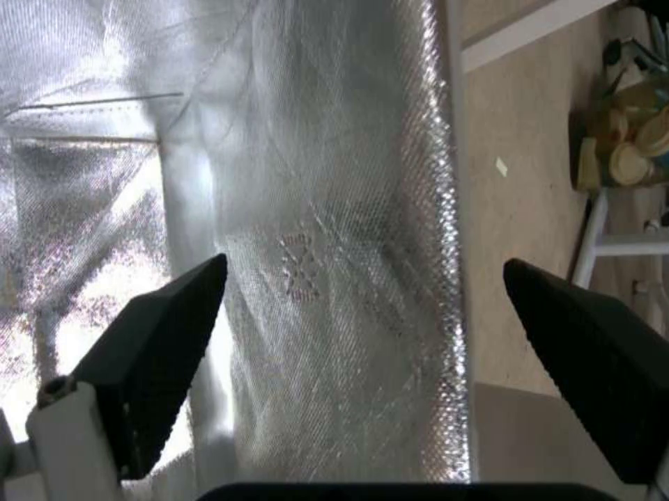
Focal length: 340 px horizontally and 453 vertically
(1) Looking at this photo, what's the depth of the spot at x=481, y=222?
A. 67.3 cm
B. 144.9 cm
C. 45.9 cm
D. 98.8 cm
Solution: A
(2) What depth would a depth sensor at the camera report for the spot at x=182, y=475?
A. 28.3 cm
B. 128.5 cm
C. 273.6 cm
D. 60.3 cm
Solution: A
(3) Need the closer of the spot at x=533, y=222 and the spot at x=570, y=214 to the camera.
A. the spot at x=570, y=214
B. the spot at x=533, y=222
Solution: B
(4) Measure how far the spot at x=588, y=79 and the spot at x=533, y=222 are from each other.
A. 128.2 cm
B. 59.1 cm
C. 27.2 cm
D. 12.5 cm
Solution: B
